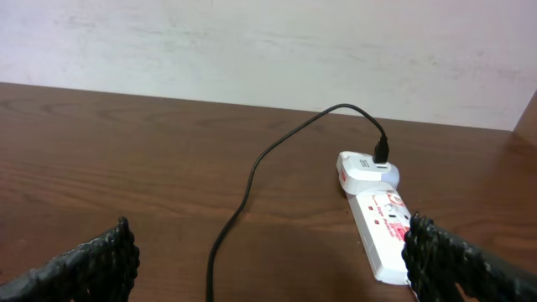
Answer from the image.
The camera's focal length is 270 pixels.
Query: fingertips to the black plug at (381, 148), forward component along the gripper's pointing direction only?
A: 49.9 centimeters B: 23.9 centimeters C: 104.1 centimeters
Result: B
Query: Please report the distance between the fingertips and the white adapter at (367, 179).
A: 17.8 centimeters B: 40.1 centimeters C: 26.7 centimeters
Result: C
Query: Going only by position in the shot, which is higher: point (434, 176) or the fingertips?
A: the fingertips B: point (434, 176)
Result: B
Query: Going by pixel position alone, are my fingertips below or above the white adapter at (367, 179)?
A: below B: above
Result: A
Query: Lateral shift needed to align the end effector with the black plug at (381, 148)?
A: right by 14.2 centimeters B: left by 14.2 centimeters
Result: A
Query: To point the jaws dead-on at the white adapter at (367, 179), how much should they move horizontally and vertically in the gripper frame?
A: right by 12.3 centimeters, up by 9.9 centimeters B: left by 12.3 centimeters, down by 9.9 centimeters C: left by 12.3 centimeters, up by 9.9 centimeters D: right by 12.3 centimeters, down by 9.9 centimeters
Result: D
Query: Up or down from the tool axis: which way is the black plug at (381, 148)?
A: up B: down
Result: B
